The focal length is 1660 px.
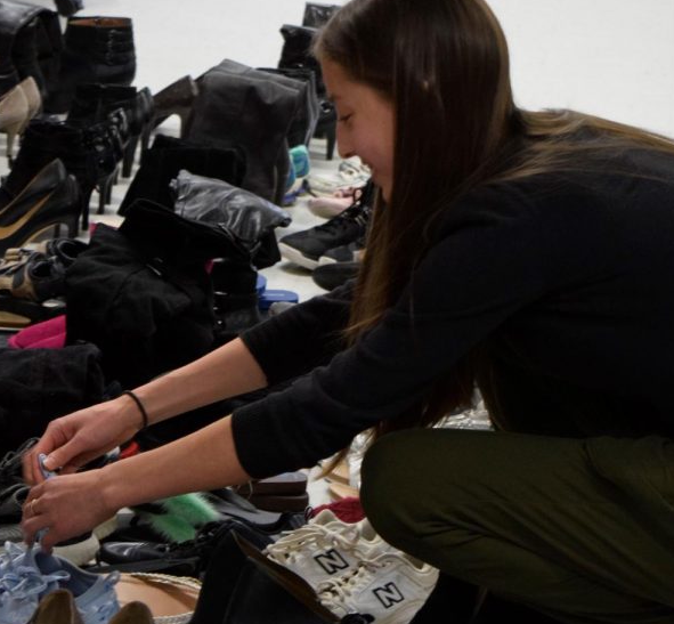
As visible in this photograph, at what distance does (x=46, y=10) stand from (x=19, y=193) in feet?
3.89

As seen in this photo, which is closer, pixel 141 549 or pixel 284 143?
pixel 141 549

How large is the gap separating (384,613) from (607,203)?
693 mm

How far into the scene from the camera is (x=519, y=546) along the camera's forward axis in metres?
2.05

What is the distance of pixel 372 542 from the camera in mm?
2327

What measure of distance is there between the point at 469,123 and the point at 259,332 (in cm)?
53

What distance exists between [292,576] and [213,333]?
112 centimetres

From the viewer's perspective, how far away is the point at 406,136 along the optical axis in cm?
191

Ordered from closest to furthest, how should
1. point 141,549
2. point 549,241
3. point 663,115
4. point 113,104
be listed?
point 549,241, point 141,549, point 113,104, point 663,115

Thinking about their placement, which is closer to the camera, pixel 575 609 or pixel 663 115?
pixel 575 609

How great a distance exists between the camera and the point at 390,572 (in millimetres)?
2287

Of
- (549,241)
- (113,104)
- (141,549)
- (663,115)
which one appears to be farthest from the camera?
(663,115)

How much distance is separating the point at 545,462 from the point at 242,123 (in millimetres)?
2541

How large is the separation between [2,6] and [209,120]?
755 millimetres

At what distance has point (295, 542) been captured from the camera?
234 cm

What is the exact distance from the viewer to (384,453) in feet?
6.83

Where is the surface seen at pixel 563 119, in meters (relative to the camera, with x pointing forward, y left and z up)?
(2.06, -0.28, 0.24)

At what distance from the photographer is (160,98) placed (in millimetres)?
4569

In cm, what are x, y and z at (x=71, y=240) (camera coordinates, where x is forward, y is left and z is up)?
(348, 56, 15)

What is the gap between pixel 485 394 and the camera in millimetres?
2208

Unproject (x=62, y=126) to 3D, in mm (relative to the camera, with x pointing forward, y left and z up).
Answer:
(4044, 667, 451)

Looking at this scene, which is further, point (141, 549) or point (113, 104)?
point (113, 104)

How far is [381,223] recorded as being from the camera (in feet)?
6.66
